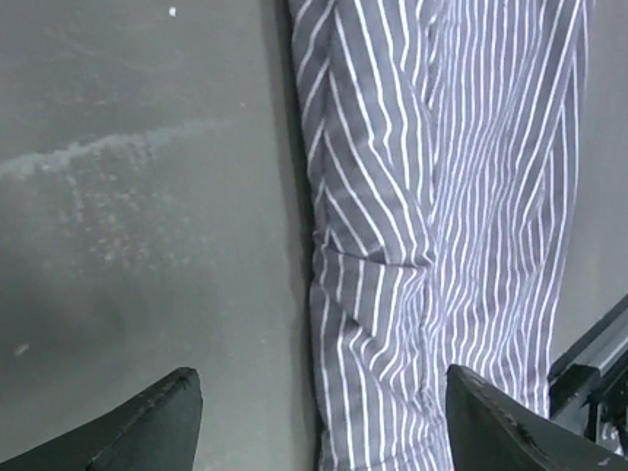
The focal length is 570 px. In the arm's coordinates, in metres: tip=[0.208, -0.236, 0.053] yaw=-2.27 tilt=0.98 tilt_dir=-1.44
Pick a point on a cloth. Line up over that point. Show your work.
Cloth: at (441, 63)
Going straight down, the gripper lands at: (230, 349)
Error right in the picture: about 0.087 m
Error up in the picture: about 0.092 m
Picture right, in the arm's axes = (cos(yaw), sin(yaw)) = (cos(-2.27), sin(-2.27)) = (-0.644, -0.765)
Picture up, in the arm's axes = (-sin(yaw), cos(yaw)) = (0.765, -0.644)
Move = error right * picture right + error up * picture up = 0.087 * (-0.644, -0.765) + 0.092 * (0.765, -0.644) = (0.014, -0.126) m
Goal = tip + move = (0.208, -0.236) + (0.014, -0.126) = (0.222, -0.362) m
Distance to move = sqrt(0.014^2 + (-0.126)^2) = 0.127 m
Lined up before moving (within 0.02 m)? 0.127 >= 0.02, so no
